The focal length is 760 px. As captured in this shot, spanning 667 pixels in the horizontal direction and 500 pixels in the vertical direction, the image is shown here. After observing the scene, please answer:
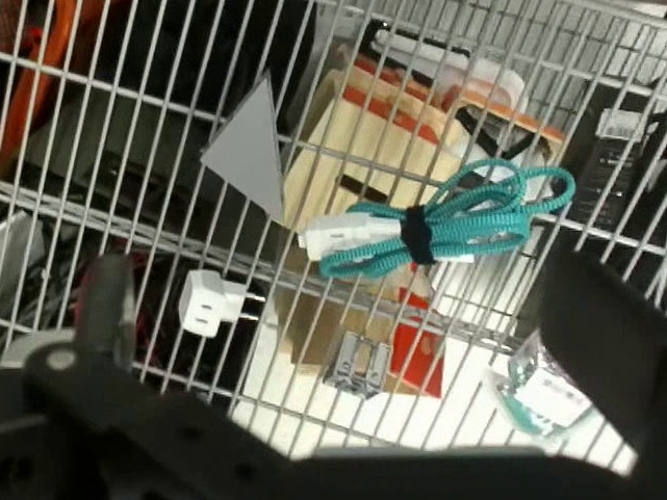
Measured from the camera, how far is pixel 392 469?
0.100 meters

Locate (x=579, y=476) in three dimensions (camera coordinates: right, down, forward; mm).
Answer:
(29, 27, 101)

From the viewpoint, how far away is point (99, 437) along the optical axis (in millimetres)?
97

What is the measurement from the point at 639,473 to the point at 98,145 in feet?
2.325

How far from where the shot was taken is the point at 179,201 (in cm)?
75.2

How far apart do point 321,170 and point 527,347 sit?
28.9 centimetres

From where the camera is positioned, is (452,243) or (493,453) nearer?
(493,453)

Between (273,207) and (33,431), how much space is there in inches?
17.73

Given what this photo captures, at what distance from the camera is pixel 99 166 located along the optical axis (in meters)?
0.732

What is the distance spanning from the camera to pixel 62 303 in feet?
2.350

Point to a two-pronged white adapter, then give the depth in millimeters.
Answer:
[202, 300], 588 millimeters

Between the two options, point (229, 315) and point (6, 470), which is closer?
point (6, 470)

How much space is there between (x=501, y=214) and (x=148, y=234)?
27.8cm

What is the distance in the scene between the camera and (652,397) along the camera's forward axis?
0.451 ft

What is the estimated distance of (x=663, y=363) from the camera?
0.136 m

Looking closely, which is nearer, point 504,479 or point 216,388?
point 504,479

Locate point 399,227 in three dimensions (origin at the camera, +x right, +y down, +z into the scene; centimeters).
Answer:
(4.5, -1.7, 56.2)

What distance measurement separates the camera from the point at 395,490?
9.5cm
